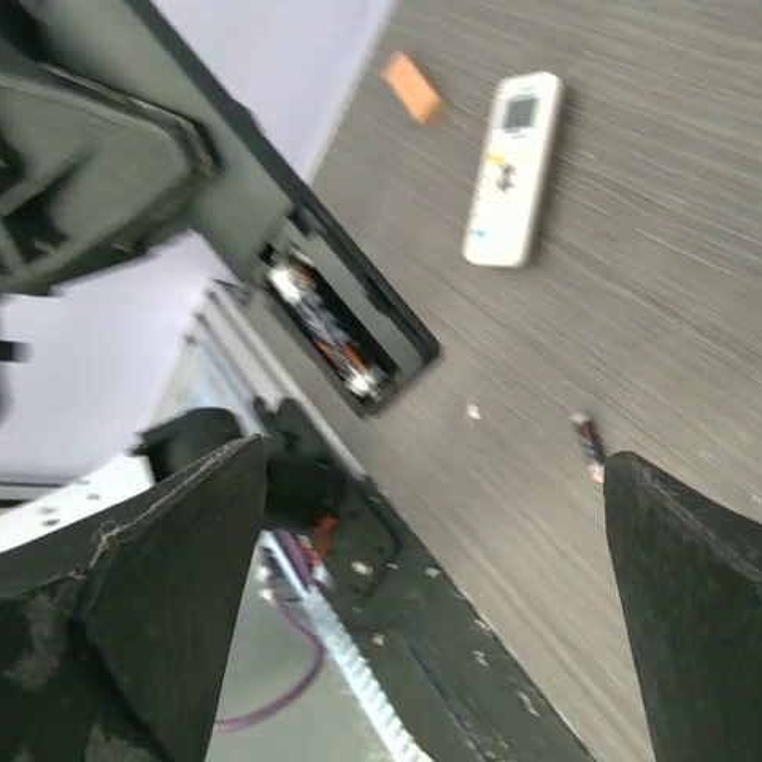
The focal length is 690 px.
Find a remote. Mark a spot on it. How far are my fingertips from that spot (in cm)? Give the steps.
Where the fingertips would meet: at (431, 461), depth ≈ 14.9 cm
Remote: at (523, 119), depth ≈ 46.2 cm
Forward = object depth - fingertip depth = 46.2 - 14.9 = 31.3 cm
Right of the fingertips ≈ 5.5 cm
Down from the fingertips ≈ -19.5 cm
Total distance = √(forward² + right² + down²) = √(31.3² + 5.5² + (-19.5)²) = 37.3 cm
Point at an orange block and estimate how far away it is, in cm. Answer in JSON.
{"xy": [405, 80], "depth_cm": 56.5}
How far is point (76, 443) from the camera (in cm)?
78.0
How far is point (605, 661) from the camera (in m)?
0.388
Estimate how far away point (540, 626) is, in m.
0.419
